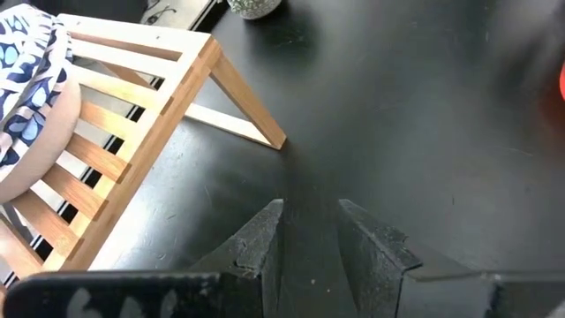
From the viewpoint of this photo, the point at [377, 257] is 69 mm away.
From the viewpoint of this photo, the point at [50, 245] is 202 mm away.
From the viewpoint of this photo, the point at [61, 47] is 187 mm away.
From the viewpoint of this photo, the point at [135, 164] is 193 mm away.
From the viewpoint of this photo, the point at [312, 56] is 399 mm away.
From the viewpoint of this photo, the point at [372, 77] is 353 mm away.
